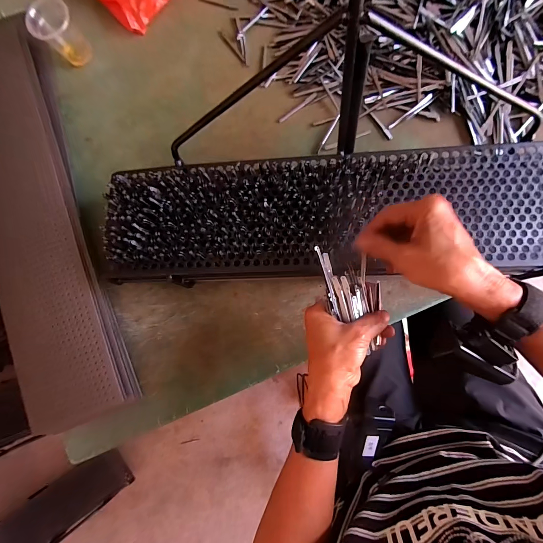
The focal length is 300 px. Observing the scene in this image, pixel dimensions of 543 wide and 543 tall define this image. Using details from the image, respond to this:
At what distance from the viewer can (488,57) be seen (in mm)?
396

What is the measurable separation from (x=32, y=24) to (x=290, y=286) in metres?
0.548

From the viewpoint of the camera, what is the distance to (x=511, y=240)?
32.2cm

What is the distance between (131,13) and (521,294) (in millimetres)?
662

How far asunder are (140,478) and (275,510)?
36.55 inches

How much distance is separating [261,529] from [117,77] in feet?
2.245

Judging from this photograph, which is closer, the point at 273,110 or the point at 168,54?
the point at 273,110

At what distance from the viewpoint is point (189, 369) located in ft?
1.389

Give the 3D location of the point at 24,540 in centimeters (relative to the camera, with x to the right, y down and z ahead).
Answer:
(-77.1, 84.7, 95.0)

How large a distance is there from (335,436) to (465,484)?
0.446ft

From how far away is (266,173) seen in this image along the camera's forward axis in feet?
1.214

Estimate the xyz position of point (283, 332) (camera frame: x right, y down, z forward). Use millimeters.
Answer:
(18, 86, 416)

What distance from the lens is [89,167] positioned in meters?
0.514

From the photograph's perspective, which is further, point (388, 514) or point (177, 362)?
point (177, 362)

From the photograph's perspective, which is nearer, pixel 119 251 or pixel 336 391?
pixel 336 391

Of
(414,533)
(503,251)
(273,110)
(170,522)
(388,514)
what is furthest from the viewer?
(170,522)

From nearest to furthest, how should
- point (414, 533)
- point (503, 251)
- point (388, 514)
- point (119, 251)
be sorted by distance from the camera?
point (414, 533) → point (388, 514) → point (503, 251) → point (119, 251)

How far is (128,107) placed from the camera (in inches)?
21.13

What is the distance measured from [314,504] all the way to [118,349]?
1.069 feet

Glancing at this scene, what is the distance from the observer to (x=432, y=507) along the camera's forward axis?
23.8 centimetres

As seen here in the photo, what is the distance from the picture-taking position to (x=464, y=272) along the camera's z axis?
231mm

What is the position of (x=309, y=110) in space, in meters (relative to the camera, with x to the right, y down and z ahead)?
(0.058, -0.237, 0.463)

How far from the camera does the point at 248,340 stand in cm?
41.7
